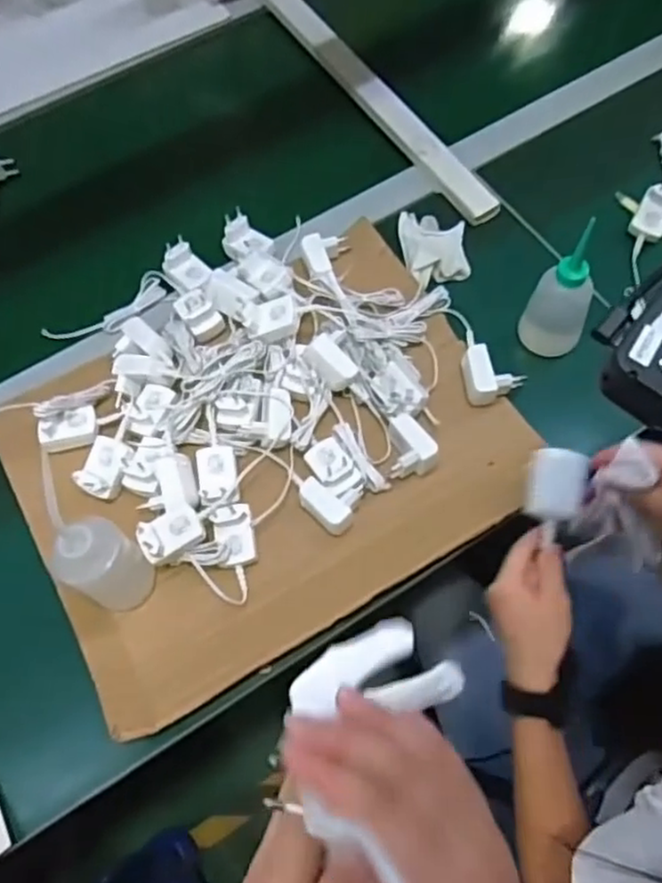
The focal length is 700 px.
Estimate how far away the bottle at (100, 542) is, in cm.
62.9
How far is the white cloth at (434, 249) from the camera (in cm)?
84.9
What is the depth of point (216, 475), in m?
0.699
